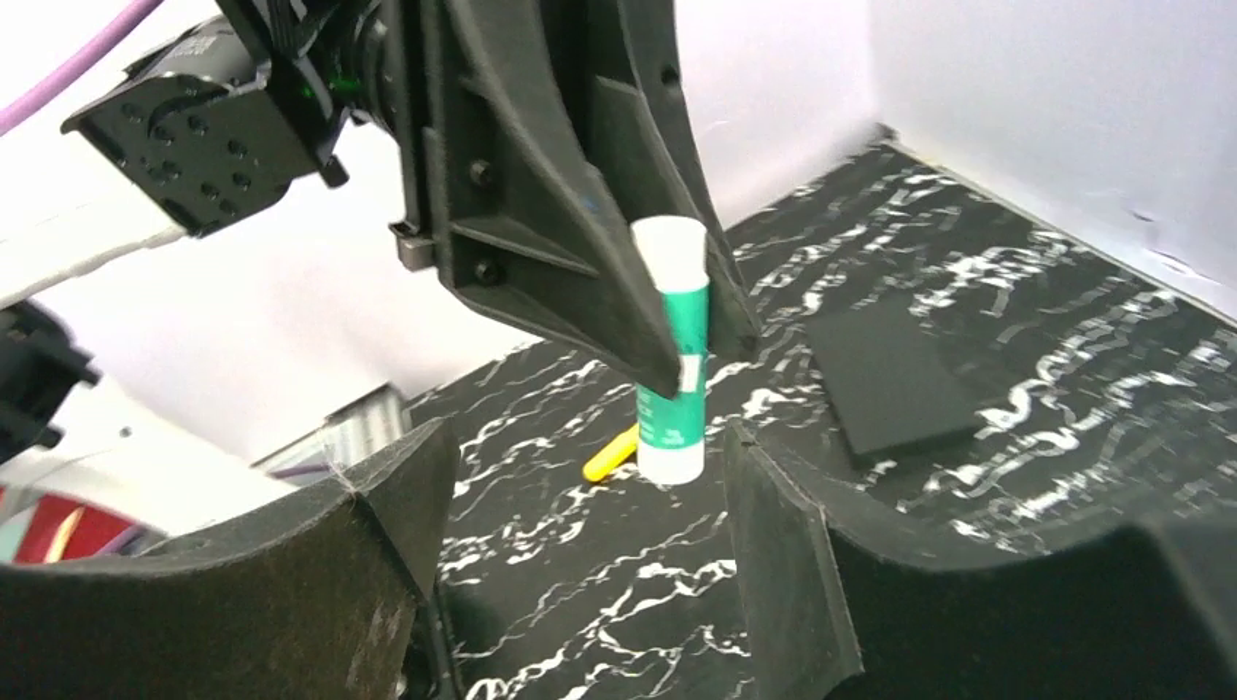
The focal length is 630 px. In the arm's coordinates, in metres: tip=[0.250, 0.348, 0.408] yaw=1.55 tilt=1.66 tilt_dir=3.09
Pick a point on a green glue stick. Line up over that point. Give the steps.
Green glue stick: at (674, 416)
Where the gripper would land: below the picture
Gap right in the picture ≈ 0.017 m
Gap up in the picture ≈ 0.018 m
Picture right, in the arm's axes = (cos(yaw), sin(yaw)) = (cos(1.55), sin(1.55)) = (0.021, 1.000)
Picture up, in the arm's axes = (-sin(yaw), cos(yaw)) = (-1.000, 0.021)
Move = gap right · picture right + gap up · picture up = 0.017 · (0.021, 1.000) + 0.018 · (-1.000, 0.021) = (-0.018, 0.017) m
New position = tip + move = (0.250, 0.348) + (-0.018, 0.017) = (0.232, 0.365) m
Length of the move = √((-0.018)² + 0.017²) = 0.025 m
Lined up before moving (within 0.02 m)? 0.025 ≥ 0.02, so no
